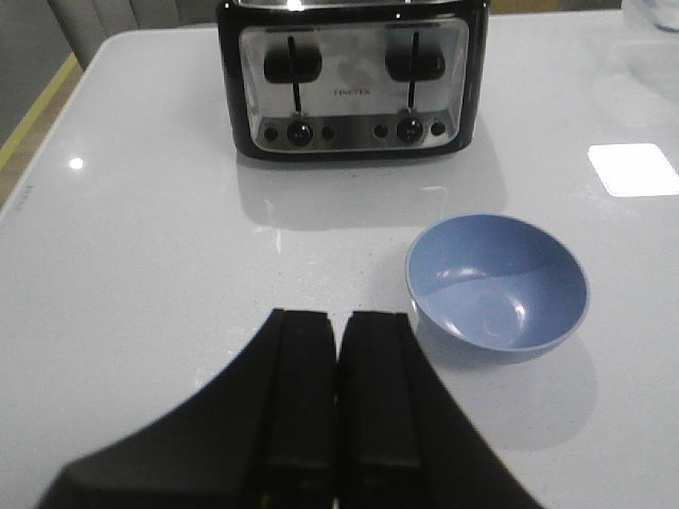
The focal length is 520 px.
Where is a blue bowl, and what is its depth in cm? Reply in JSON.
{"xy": [491, 280], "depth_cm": 45.3}
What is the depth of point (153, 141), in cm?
61.9
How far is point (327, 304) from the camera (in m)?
0.447
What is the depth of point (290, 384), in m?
0.088
